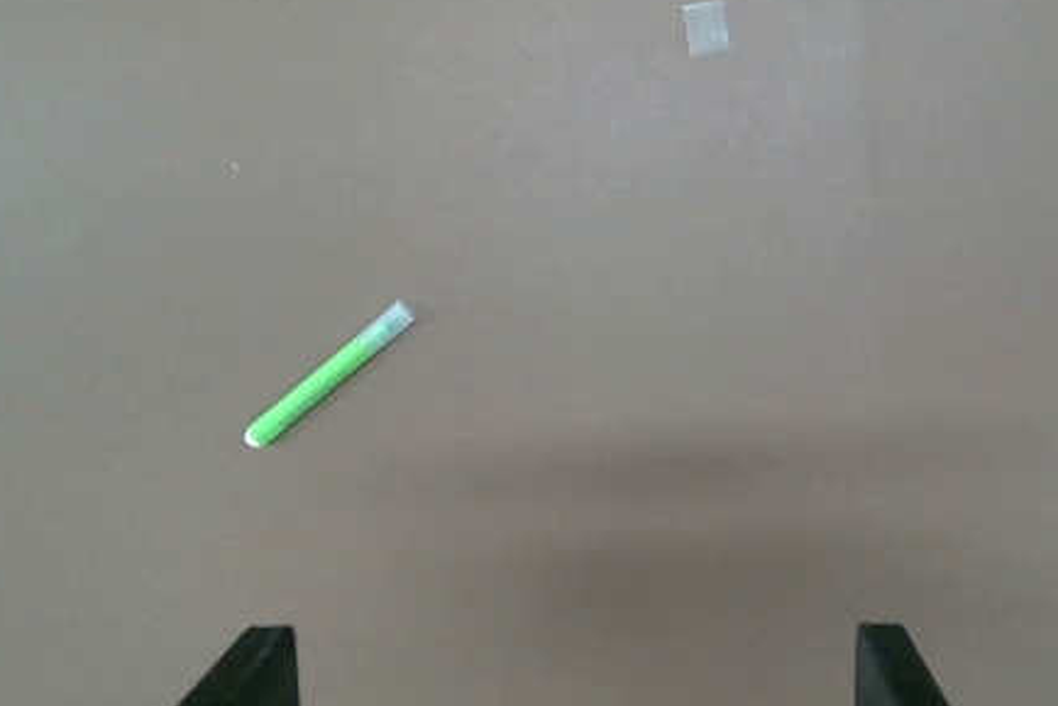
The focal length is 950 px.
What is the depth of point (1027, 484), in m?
0.563
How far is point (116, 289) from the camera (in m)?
0.597
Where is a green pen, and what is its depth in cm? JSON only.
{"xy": [333, 372], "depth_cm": 58.3}
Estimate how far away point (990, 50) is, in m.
0.549
